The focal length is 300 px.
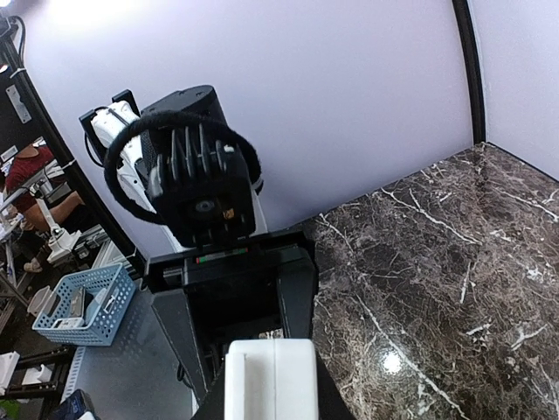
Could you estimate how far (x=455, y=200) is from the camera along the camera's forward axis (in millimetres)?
551

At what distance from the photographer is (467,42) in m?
0.57

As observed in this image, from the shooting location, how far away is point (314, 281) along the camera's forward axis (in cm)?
15.0

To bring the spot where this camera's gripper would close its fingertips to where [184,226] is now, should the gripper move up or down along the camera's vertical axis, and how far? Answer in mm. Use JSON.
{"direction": "up", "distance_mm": 45}

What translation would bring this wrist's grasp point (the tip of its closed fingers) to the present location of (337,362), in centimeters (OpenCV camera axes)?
(9.6, 16.8, 29.6)

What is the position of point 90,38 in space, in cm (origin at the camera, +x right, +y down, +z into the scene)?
(-36.9, -35.0, 46.4)

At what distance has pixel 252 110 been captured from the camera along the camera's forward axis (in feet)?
1.98

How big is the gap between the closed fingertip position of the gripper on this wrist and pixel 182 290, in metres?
0.07

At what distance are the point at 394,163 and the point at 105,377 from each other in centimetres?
84.5

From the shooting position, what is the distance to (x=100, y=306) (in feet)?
1.88

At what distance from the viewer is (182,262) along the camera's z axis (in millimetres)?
166

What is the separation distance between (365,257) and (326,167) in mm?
250

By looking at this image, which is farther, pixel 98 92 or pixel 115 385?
pixel 98 92

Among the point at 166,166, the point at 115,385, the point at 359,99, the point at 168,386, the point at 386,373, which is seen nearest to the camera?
the point at 166,166

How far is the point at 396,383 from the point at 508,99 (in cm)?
68.7

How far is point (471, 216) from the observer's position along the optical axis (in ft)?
1.63

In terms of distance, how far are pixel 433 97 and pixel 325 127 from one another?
0.31m

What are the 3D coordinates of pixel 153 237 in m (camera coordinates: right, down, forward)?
(-0.301, 0.068, 0.723)

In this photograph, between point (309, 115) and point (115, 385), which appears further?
point (309, 115)

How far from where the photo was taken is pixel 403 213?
0.59m

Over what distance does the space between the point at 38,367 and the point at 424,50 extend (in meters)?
1.27

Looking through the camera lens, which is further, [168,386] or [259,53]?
[259,53]

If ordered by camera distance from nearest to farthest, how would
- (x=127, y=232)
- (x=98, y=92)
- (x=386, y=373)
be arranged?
(x=386, y=373), (x=98, y=92), (x=127, y=232)

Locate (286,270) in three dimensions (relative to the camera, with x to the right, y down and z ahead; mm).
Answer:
(8, 31, 153)

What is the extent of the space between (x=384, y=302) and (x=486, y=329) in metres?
0.17

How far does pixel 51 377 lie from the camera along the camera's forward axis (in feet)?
1.73

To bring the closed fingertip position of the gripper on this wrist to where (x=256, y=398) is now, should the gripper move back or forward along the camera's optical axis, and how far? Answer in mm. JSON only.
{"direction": "back", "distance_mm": 39}
